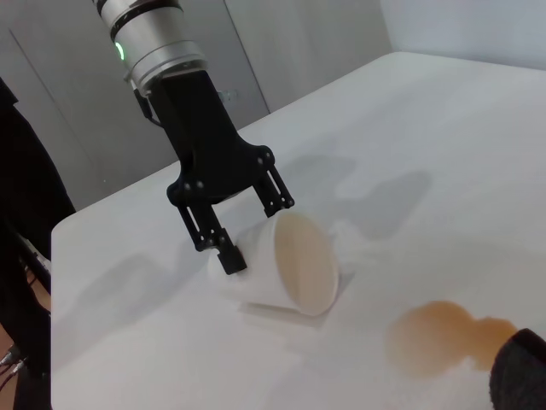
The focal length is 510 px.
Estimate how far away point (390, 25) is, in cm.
85.3
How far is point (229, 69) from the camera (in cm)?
182.3
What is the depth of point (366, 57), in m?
1.09
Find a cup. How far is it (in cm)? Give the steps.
Location: (270, 279)
Edge pixels: (266, 304), (286, 210)
Apparent size = √((286 - 266)² + (304 - 210)²) = 96 px
Actual size ≈ 7.1 cm
Distance from the camera = focal length × actual size / apparent size = 510 × 7.1 / 96 = 37.7 cm
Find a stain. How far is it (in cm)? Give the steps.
Location: (435, 335)
Edge pixels: (385, 345), (516, 329)
Apparent size = √((516 - 385)² + (345 - 329)²) = 132 px
Actual size ≈ 8.0 cm
Distance from the camera = focal length × actual size / apparent size = 510 × 8.0 / 132 = 30.9 cm
